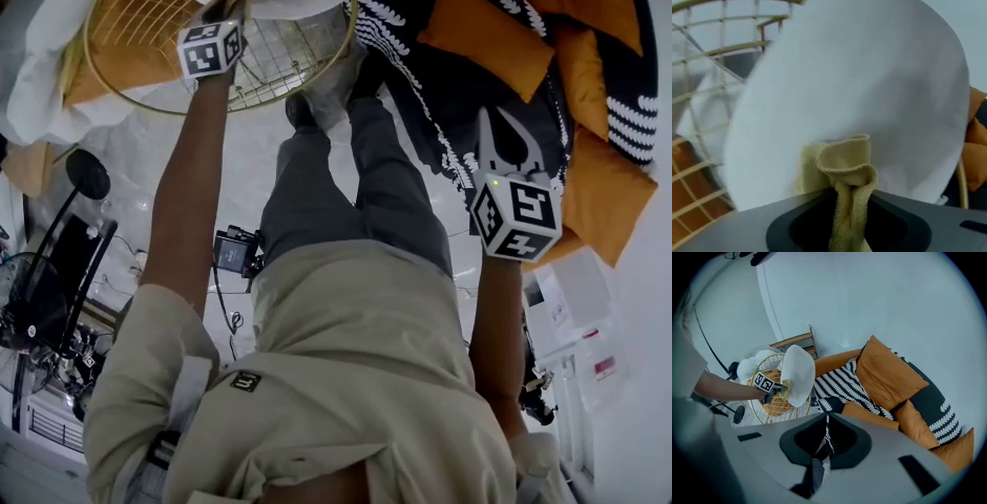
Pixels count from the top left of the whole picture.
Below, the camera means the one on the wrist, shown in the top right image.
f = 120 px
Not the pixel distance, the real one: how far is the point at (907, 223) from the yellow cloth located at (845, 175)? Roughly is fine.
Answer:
6 cm
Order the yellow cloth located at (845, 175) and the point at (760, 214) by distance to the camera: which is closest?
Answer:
The point at (760, 214)
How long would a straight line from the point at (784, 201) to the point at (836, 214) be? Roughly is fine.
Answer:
4 cm
